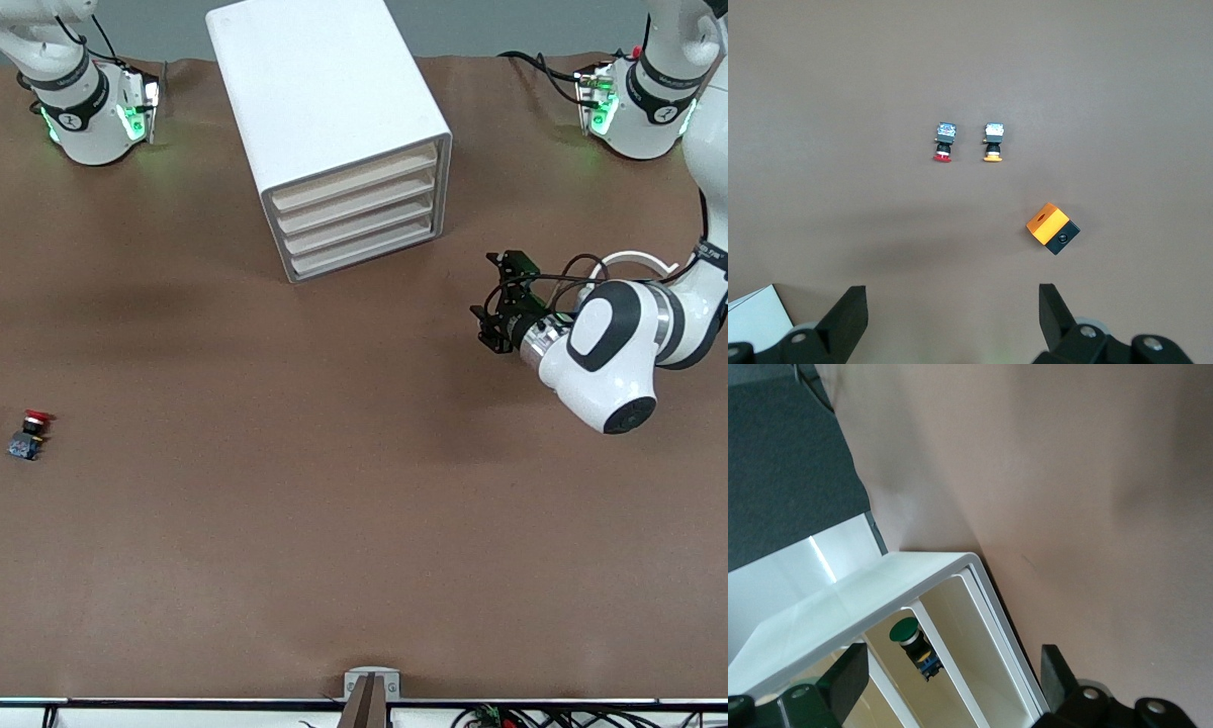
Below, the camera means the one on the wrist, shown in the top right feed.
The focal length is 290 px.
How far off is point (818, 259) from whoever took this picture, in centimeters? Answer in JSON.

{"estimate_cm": 65.4}

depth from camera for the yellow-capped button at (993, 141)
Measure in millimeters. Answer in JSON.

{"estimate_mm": 602}

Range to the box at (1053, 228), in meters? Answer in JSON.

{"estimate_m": 0.570}

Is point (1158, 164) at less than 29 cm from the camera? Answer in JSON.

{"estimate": false}

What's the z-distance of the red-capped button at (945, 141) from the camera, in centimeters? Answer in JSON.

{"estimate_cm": 60.0}

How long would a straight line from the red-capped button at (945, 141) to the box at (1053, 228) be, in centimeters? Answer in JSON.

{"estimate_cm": 27.6}

